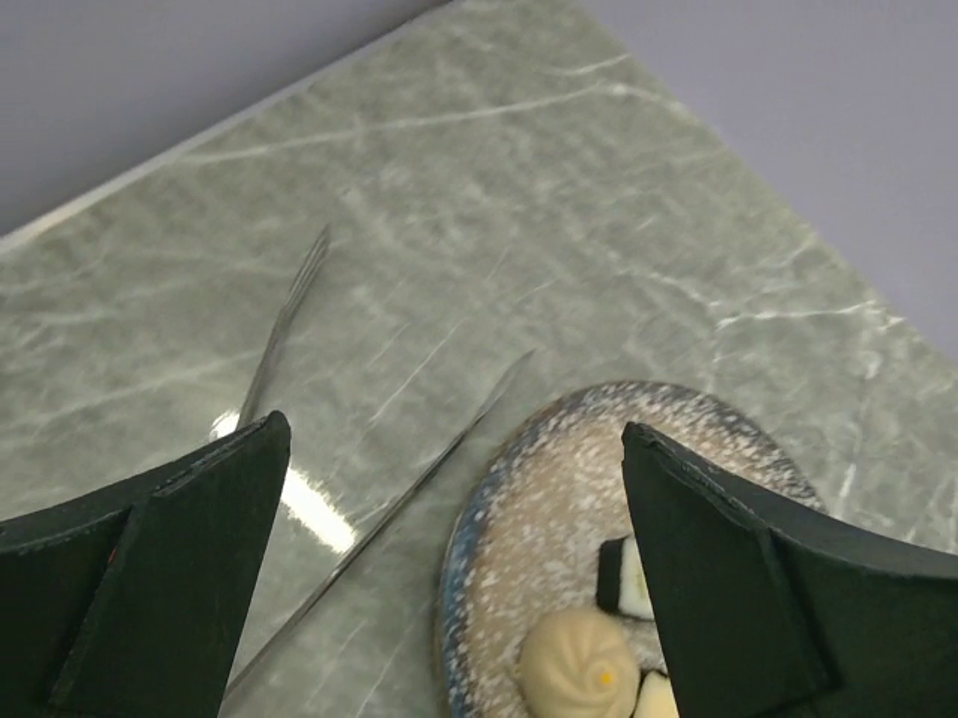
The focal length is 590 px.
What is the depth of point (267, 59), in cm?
37.8
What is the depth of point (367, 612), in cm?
29.0
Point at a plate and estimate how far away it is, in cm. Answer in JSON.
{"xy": [547, 501], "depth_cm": 33.1}
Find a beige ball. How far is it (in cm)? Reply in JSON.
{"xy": [577, 672], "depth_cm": 27.1}
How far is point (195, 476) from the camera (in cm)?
10.2
